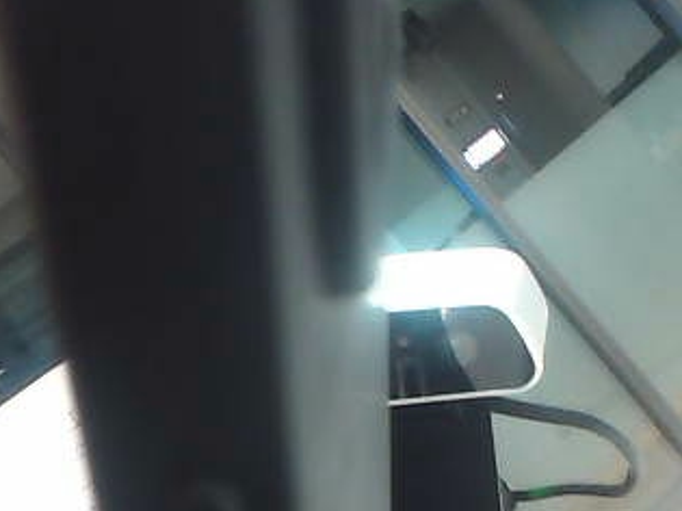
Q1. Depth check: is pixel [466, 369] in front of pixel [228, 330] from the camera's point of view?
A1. Nope

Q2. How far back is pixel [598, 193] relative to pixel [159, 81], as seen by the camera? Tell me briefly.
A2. Approximately 3303 millimetres.

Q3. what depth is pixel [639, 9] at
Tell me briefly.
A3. Roughly 3496 millimetres.

